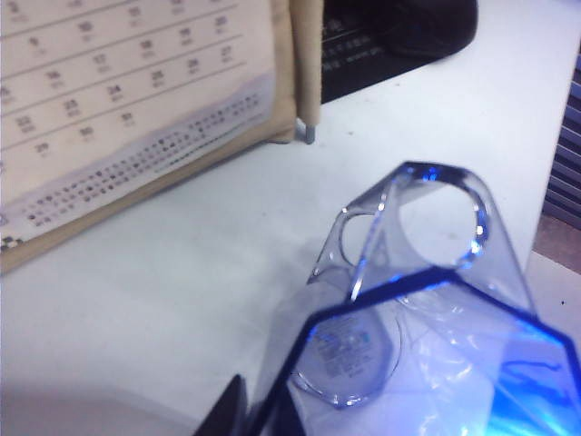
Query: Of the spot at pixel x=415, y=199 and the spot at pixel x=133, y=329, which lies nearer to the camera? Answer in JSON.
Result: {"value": "spot at pixel x=133, y=329"}
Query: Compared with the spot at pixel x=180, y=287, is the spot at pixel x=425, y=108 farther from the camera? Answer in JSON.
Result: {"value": true}
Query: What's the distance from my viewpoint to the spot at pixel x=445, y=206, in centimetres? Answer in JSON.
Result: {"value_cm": 21.9}
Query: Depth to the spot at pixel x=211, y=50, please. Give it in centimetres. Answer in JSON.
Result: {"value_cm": 13.9}
